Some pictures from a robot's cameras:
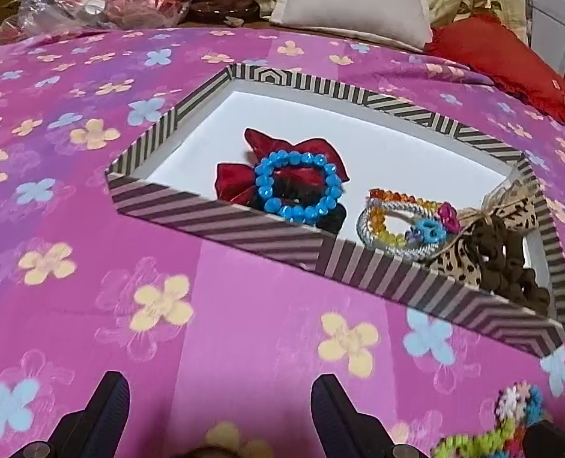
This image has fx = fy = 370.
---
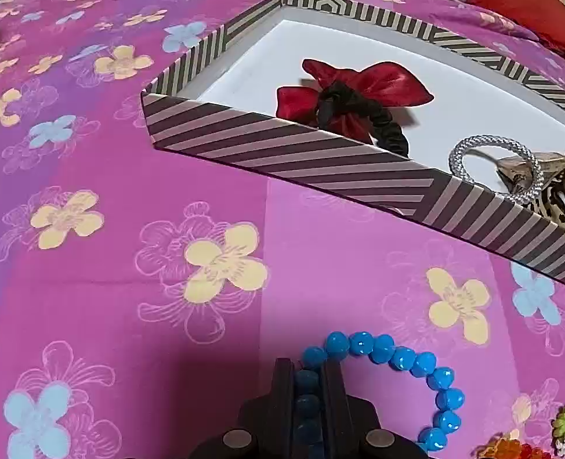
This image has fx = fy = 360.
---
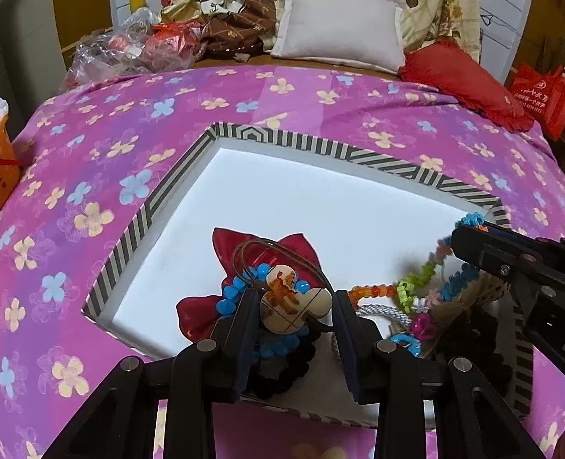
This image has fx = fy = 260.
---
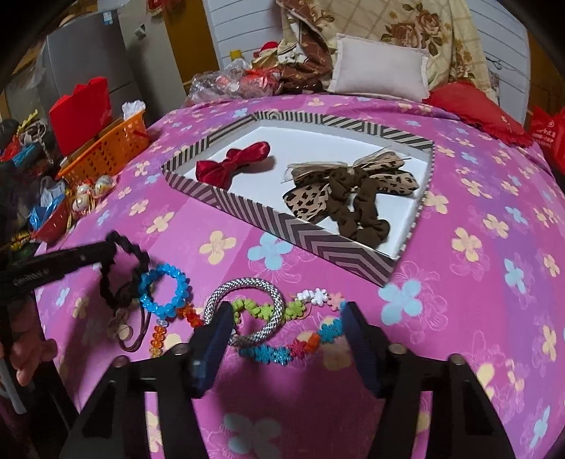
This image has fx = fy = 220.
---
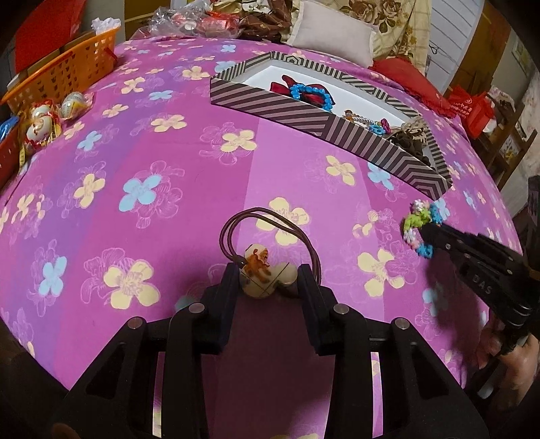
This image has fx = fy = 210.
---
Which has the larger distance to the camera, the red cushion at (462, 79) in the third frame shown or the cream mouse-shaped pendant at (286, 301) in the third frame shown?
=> The red cushion
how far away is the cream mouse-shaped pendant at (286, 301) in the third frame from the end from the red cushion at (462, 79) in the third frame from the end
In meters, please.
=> Roughly 0.726 metres
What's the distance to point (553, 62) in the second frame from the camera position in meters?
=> Roughly 0.440 metres
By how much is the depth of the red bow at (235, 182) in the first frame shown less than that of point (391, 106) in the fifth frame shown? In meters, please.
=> 0.078 metres
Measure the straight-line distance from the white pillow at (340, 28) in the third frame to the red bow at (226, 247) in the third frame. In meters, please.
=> Roughly 0.745 metres
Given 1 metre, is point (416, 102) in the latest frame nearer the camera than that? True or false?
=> True
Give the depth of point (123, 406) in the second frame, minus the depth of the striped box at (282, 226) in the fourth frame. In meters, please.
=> -0.062 metres
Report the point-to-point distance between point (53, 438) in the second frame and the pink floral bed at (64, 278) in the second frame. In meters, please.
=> Roughly 0.070 metres
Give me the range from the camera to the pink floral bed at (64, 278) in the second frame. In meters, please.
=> Roughly 0.140 metres
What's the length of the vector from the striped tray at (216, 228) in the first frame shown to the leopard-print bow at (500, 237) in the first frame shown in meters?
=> Roughly 0.196 metres
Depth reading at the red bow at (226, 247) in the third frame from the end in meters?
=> Roughly 0.175 metres
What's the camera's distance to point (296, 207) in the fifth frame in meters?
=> Roughly 0.164 metres
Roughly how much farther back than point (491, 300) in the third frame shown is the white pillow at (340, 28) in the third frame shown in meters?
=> Roughly 0.427 metres
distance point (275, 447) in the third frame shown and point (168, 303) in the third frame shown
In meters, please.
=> Roughly 0.126 metres
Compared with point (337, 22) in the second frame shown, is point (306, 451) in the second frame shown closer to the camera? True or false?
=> True
